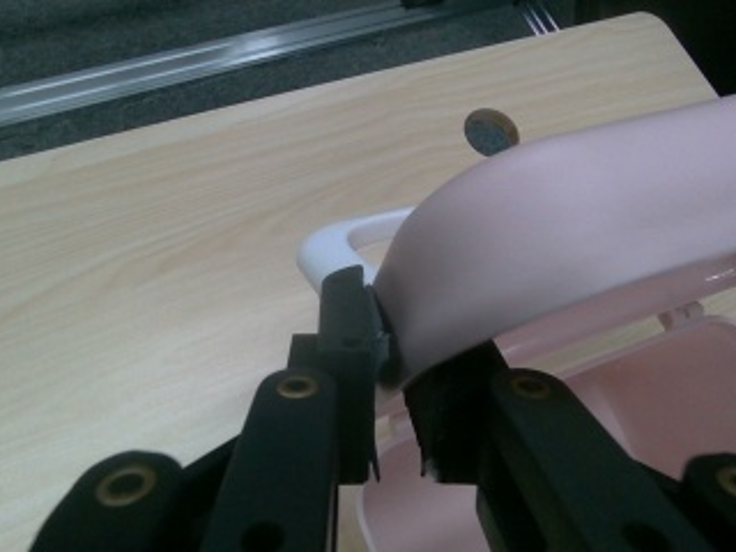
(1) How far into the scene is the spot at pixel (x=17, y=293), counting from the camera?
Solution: about 30.6 cm
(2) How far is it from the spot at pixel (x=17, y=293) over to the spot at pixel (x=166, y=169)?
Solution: about 12.9 cm
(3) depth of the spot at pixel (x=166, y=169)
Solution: about 35.6 cm
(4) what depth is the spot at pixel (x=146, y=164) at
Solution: about 35.4 cm
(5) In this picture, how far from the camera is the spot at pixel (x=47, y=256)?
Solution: about 31.8 cm
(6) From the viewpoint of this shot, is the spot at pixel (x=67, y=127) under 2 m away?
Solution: yes
